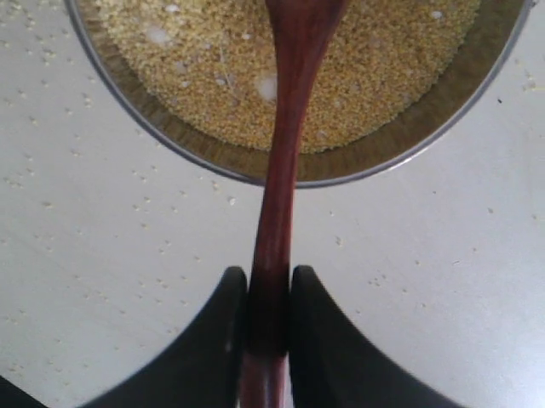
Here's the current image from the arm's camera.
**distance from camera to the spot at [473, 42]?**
14.6 centimetres

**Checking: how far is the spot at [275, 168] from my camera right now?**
11.2 centimetres

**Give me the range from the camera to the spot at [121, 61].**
14.0 centimetres

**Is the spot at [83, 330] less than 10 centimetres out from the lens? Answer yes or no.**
No

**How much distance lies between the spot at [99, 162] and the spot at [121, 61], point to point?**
7.8 centimetres

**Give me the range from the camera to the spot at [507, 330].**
25.8 centimetres

